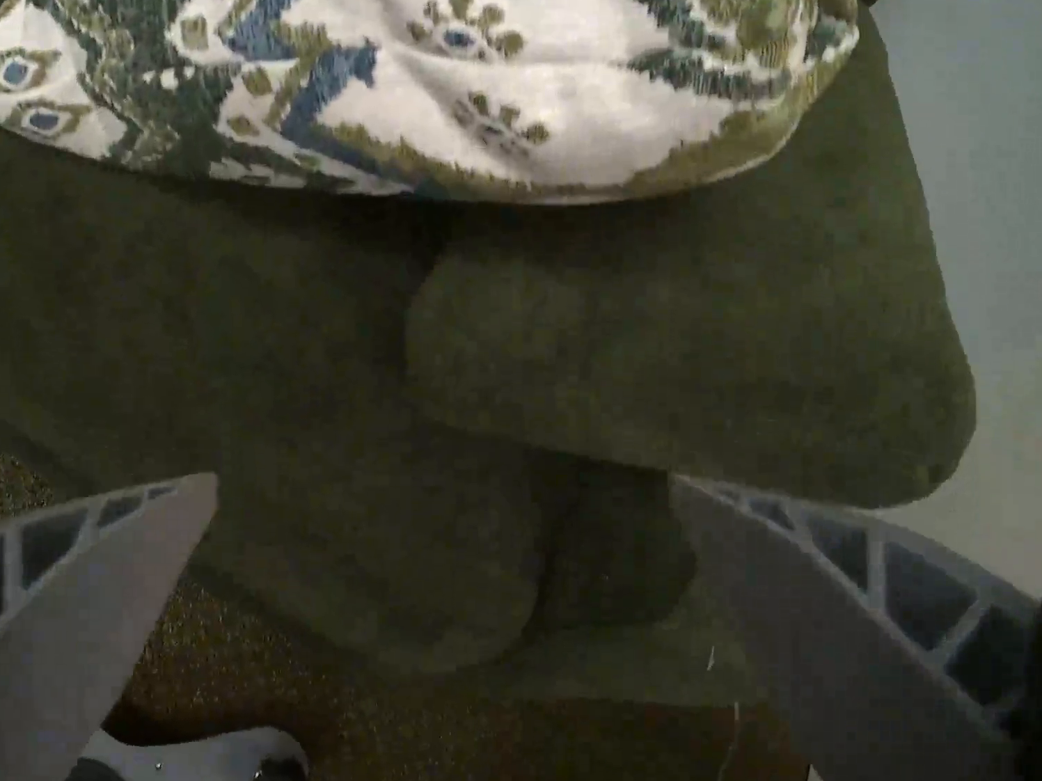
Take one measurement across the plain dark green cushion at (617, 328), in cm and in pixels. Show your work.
Actual size ≈ 28.5 cm
Edge pixels: (412, 383), (932, 244)
Size in the image = √((932 - 412)² + (383 - 244)²) = 538 px
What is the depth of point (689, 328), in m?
0.311
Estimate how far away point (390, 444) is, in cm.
41.1
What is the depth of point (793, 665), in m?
0.078
